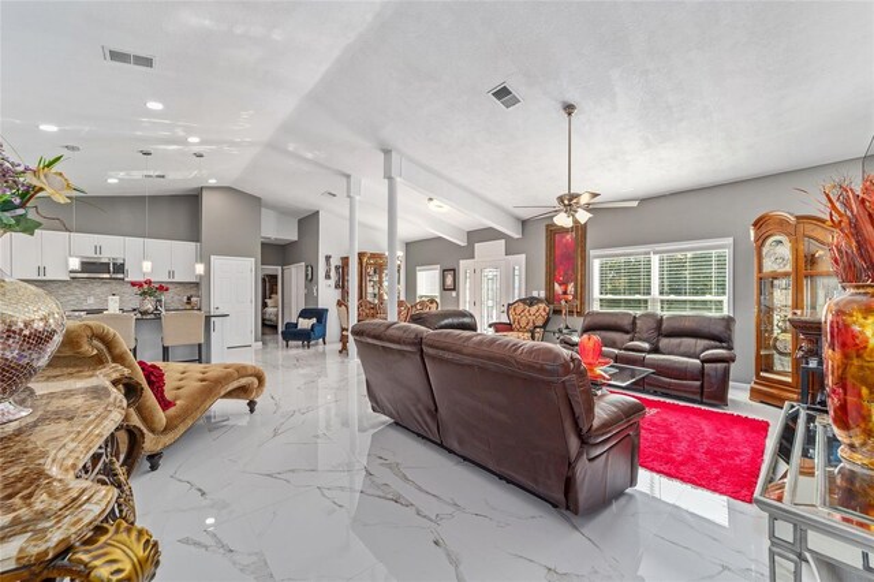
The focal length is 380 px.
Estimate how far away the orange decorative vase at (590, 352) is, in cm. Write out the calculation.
Endpoints: (589, 333), (589, 366)
Physical size ≈ 28.7 cm
Size in pixels = 366 - 333 = 33 px
Distance from the camera = focal length * physical size / size in pixels = 380 * 28.7 / 33 = 330.5 cm
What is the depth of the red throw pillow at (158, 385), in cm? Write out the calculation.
Endpoints: (142, 360), (165, 411)
Physical size ≈ 40.4 cm
Size in pixels = sqrt((165 - 142)^2 + (411 - 360)^2) = 56 px
Distance from the camera = focal length * physical size / size in pixels = 380 * 40.4 / 56 = 274.1 cm
